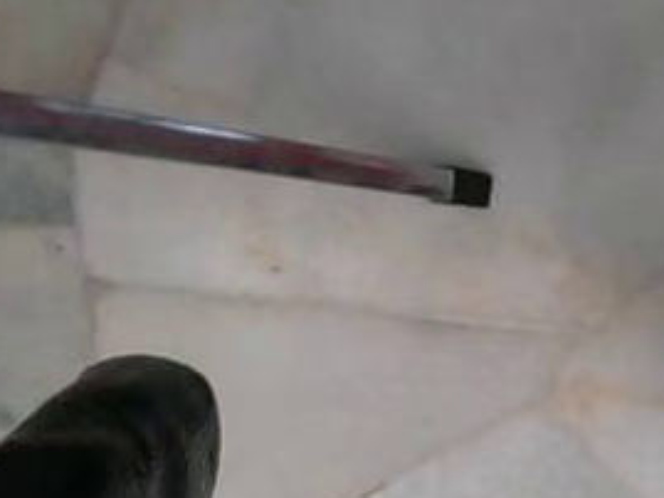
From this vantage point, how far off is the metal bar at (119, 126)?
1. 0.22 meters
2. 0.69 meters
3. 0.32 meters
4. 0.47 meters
4
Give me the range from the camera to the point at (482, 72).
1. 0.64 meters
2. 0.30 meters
1
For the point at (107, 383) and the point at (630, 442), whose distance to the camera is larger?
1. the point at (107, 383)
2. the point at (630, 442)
2
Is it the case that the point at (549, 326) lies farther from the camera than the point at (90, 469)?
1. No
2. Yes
2
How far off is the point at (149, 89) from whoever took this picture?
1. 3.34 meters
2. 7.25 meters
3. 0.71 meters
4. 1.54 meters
3
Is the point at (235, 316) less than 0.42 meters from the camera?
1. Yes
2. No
2
